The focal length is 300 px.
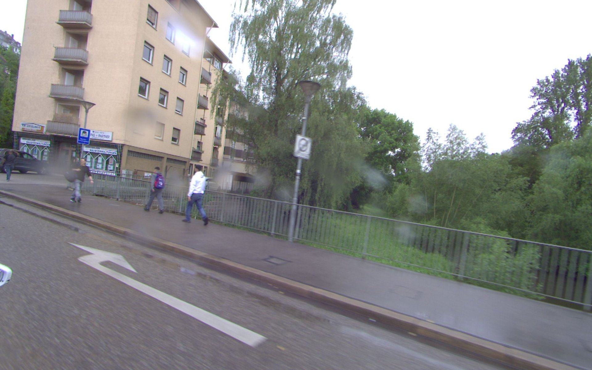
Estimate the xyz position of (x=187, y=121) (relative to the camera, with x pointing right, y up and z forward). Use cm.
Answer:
(-1136, 718, 3155)

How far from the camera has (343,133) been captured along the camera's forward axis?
2340cm

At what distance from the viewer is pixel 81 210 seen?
9454 millimetres

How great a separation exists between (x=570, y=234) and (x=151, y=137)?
49.8m

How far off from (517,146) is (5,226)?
87.8 metres

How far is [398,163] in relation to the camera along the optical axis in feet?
192

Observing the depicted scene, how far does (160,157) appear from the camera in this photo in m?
28.6

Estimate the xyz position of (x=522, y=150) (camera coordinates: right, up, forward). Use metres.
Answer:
(46.61, 8.52, 62.95)

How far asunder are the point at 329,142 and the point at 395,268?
8767mm

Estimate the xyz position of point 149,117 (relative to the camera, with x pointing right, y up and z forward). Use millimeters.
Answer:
(-12644, 6261, 26026)

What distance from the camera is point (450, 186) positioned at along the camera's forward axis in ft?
112

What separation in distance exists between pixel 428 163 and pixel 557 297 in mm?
36003

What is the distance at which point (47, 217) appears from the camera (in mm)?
8269

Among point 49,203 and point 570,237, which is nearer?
point 49,203

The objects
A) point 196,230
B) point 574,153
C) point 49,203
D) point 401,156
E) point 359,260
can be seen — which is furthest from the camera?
point 401,156

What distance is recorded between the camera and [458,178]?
32.0 m

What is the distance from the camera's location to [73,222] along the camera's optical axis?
8.15 m

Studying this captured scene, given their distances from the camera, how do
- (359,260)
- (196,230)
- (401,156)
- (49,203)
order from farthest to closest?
(401,156), (359,260), (49,203), (196,230)

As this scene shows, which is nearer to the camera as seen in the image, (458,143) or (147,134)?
(147,134)

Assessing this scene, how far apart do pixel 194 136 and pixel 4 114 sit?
32254mm

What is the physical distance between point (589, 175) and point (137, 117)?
169 ft

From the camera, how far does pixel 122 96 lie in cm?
2375
